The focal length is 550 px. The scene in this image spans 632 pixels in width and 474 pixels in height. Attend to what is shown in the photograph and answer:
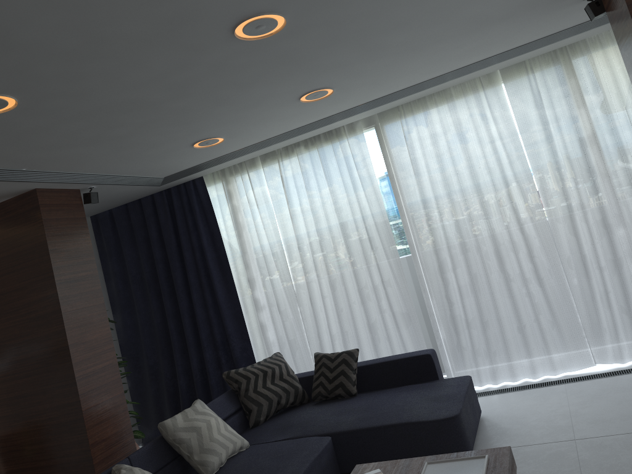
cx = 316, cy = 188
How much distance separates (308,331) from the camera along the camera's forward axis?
17.4ft

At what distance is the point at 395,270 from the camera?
4.99m

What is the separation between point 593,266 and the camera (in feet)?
14.4

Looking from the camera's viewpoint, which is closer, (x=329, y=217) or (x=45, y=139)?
(x=45, y=139)

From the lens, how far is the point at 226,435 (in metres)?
3.61

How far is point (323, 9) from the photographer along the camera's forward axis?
2564 millimetres

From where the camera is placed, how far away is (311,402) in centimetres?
448

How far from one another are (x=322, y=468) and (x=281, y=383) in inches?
45.4

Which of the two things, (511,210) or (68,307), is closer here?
(68,307)

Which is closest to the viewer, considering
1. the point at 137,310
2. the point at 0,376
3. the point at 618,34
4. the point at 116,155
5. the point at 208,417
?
the point at 618,34

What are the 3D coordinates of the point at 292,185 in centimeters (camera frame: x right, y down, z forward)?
(-24, -3, 542)

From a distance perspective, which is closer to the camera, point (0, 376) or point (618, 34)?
point (618, 34)

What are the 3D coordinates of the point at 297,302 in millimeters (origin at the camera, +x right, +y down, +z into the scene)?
(-184, 1114, 5339)

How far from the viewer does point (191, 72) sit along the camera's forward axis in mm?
2881

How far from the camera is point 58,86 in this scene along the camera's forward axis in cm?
262

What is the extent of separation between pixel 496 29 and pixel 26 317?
412cm

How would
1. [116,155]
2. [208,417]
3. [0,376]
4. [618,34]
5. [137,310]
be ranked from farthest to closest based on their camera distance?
[137,310] → [0,376] → [116,155] → [208,417] → [618,34]

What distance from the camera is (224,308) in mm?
5544

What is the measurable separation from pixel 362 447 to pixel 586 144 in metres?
2.89

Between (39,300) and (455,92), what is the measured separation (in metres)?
3.86

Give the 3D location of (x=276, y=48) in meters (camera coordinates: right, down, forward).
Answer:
(-0.21, -0.74, 2.87)

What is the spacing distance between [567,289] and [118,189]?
4.08m

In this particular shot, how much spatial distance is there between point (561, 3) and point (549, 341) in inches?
105
